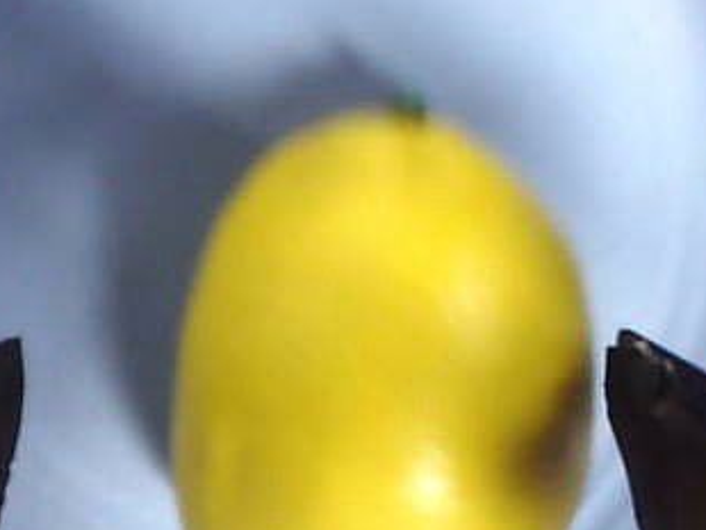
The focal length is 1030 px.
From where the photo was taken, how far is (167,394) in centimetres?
11.4

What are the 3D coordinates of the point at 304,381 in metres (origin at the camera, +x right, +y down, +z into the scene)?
(-0.007, 0.016, 0.148)

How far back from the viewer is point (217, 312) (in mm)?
161

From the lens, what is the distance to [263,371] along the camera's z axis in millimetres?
151

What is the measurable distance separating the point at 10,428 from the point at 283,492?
0.038 metres

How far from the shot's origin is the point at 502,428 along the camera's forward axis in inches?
4.15

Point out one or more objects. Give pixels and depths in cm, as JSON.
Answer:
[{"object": "bright yellow oval lemon", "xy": [381, 396], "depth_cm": 14.4}]

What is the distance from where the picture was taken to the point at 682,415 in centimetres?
11.7

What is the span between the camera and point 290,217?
0.528 ft

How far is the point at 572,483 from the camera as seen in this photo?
0.095 metres

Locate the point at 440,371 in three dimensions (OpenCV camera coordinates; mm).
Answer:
(12, 15, 145)

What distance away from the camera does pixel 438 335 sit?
0.482ft
